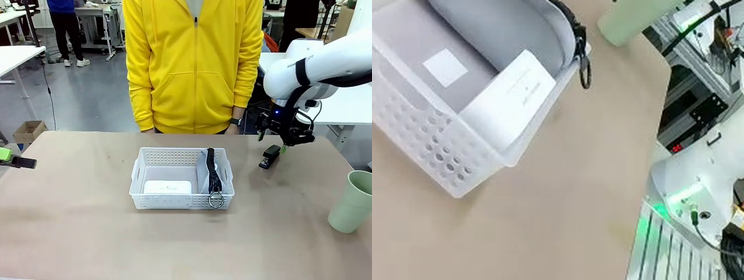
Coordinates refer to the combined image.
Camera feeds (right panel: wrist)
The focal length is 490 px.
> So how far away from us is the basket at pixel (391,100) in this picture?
38.7 centimetres
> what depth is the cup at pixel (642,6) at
86.4 centimetres
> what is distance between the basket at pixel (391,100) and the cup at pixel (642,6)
59.4 centimetres
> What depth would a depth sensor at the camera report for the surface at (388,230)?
36.0 centimetres
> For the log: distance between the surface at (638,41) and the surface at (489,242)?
72.6 centimetres
